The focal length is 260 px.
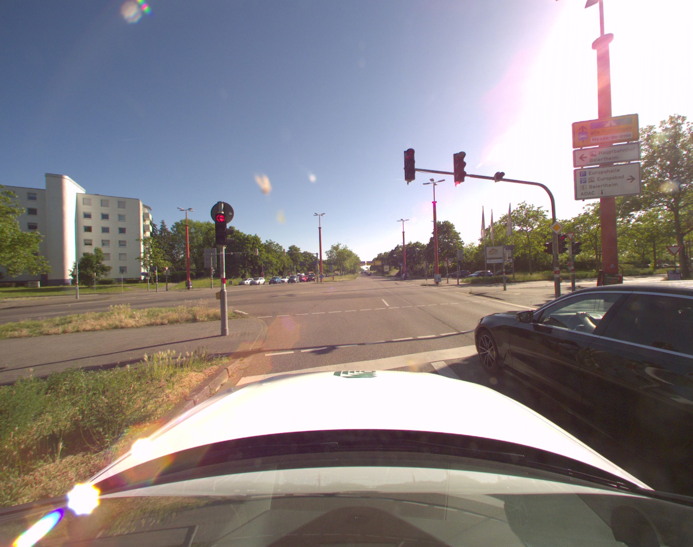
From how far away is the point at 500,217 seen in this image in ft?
126

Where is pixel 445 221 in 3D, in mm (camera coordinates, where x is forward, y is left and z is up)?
(66715, -24242, 12972)

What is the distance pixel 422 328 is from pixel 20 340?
11.1 m

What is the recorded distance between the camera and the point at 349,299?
51.1ft

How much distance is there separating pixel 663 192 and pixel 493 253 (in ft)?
50.1

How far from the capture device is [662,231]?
924 inches

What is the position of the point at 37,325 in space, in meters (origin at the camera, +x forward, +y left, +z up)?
(8.63, 10.46, -1.75)

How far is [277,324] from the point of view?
8.19 metres

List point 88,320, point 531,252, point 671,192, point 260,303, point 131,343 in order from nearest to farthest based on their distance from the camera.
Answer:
point 131,343, point 88,320, point 260,303, point 671,192, point 531,252

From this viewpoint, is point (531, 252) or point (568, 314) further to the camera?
point (531, 252)

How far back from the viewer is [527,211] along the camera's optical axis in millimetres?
36292

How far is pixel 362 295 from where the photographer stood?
18.0 m

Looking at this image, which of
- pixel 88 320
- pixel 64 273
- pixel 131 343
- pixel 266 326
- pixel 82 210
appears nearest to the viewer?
pixel 131 343

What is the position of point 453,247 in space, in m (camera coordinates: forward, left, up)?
(62.04, -24.49, 5.70)

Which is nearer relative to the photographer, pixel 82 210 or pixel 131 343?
pixel 131 343

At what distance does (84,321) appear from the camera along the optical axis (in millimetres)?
8532

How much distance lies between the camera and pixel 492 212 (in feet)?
121

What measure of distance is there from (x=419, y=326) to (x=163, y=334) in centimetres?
714

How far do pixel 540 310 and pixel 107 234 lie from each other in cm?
7443

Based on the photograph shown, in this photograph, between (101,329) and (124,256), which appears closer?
(101,329)

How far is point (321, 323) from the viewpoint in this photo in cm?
829

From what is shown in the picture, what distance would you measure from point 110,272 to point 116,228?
9.34 m

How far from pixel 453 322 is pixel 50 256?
6996cm
